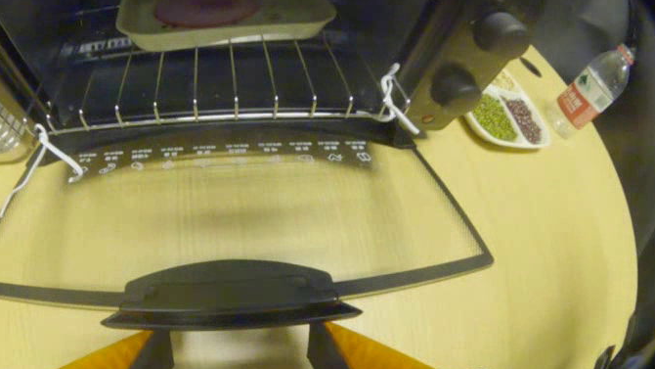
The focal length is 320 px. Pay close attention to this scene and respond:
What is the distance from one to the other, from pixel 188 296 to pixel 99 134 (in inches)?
6.19

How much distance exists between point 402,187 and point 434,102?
0.268 feet

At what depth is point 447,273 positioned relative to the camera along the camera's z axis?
0.227 meters

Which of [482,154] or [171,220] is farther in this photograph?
[482,154]

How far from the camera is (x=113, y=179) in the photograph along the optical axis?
0.194 metres

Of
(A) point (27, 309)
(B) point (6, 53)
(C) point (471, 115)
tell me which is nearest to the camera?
(B) point (6, 53)

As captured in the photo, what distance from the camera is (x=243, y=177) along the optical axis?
0.735ft

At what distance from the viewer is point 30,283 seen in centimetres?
13.4

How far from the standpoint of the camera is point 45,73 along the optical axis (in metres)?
0.130

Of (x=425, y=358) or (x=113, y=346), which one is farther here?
(x=425, y=358)

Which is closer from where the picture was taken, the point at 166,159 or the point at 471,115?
the point at 166,159

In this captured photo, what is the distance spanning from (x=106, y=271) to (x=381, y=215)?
0.671 feet

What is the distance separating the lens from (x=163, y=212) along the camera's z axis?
194 millimetres

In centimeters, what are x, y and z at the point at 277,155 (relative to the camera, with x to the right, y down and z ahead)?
(-3.9, -2.6, 24.1)

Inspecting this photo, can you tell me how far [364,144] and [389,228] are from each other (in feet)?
0.277

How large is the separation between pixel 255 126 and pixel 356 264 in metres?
0.146

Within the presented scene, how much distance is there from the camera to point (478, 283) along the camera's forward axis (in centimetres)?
23.4

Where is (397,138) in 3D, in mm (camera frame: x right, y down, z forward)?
(61, -43, 260)

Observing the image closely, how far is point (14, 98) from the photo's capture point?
0.112 metres

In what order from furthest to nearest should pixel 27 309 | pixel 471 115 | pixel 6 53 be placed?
pixel 471 115 → pixel 27 309 → pixel 6 53

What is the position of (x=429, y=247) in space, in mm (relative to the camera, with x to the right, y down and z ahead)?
(84, 54, 236)

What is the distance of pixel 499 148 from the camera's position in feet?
1.052

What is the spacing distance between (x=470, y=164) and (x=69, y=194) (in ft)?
1.181
